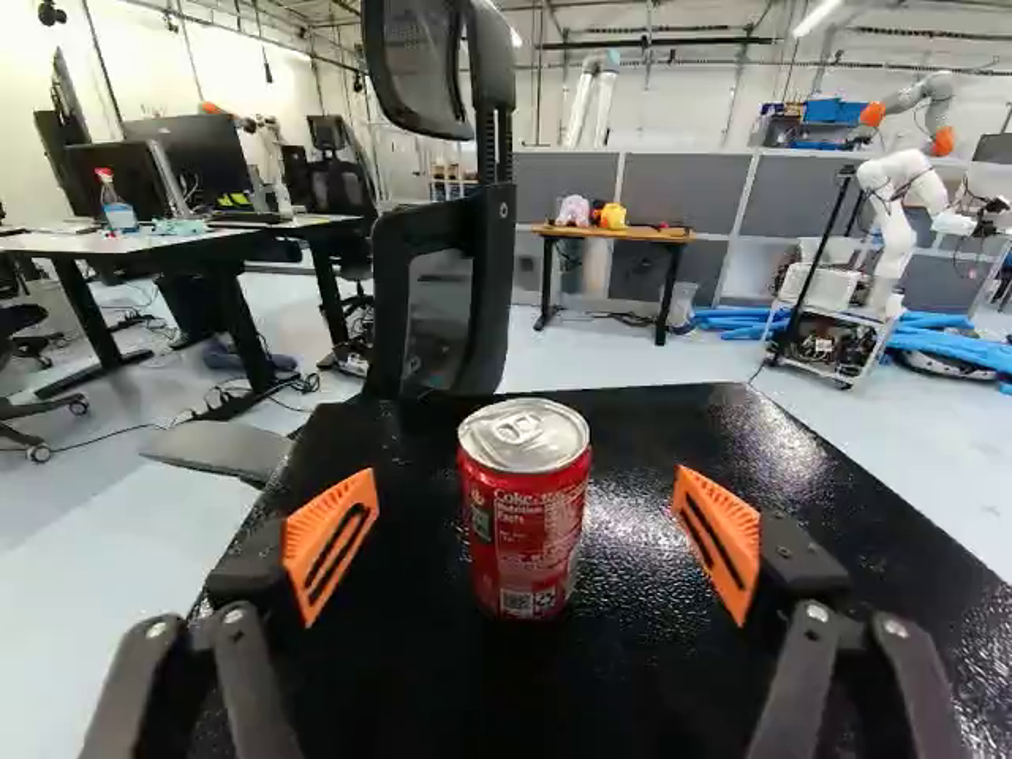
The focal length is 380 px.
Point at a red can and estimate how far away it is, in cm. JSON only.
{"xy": [525, 446], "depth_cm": 15.4}
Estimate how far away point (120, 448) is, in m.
1.589
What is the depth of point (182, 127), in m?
1.645
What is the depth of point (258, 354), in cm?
185.5
